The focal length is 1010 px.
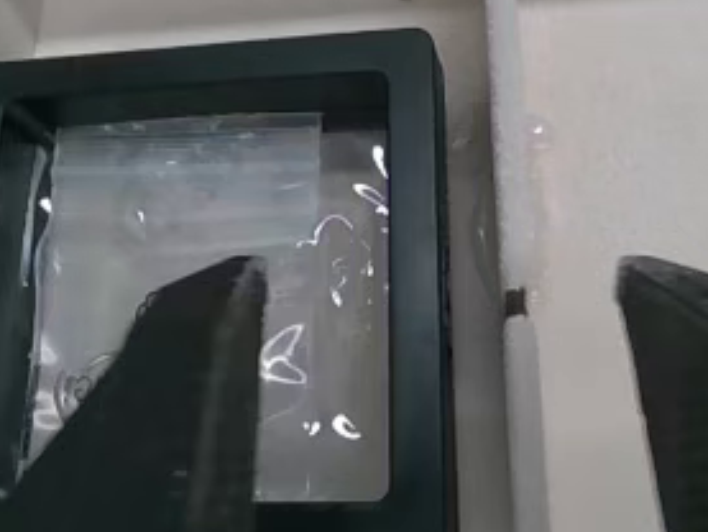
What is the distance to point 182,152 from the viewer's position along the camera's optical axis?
0.15 meters

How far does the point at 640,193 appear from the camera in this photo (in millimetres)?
143

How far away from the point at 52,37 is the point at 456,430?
91mm

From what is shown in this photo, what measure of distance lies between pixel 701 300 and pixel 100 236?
0.298 ft

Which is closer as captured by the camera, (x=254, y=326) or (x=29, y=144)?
(x=254, y=326)

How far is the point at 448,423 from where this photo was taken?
0.405ft

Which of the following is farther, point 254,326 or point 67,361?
point 67,361

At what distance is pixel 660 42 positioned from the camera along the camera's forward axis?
0.489ft

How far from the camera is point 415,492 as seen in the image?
119 mm

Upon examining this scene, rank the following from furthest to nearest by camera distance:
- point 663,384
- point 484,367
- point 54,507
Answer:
point 484,367 → point 663,384 → point 54,507

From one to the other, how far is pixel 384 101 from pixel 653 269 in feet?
0.19

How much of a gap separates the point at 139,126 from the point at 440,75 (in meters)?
0.05

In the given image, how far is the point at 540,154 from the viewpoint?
0.15m

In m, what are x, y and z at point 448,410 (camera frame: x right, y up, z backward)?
(0.011, -0.017, -0.124)

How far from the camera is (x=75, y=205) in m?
0.15

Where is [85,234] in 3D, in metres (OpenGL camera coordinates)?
(-0.039, 0.005, -0.146)

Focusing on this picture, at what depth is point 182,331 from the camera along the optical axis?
81 mm

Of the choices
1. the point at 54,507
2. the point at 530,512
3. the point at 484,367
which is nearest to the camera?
the point at 54,507

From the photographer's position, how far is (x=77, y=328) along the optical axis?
143 millimetres

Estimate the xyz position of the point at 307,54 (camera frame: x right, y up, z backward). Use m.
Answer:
(-0.006, 0.029, -0.137)

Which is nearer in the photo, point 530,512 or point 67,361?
point 530,512

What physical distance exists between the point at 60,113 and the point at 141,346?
0.261ft

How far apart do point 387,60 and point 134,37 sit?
50 millimetres
